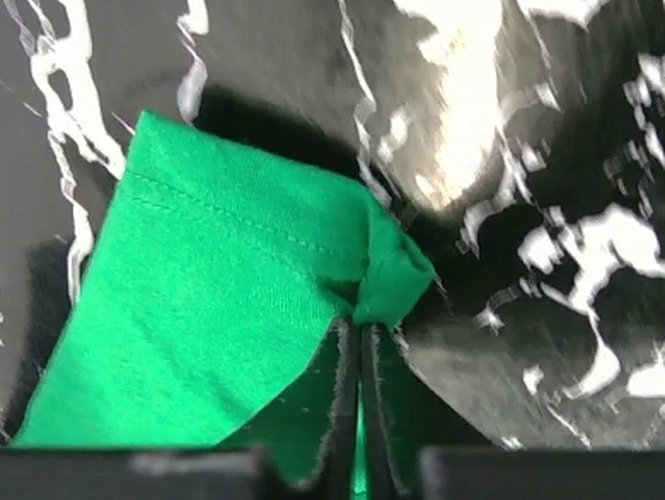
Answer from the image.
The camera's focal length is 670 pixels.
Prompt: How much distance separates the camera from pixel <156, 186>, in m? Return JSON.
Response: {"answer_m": 0.153}

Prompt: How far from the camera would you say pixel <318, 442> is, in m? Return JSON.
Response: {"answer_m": 0.081}

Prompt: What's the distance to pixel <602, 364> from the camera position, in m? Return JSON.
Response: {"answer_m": 0.129}

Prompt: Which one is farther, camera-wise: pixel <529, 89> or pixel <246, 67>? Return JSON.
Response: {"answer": "pixel <246, 67>"}

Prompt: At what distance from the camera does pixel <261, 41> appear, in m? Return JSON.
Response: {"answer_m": 0.135}

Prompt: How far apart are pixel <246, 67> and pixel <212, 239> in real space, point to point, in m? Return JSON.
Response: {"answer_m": 0.039}

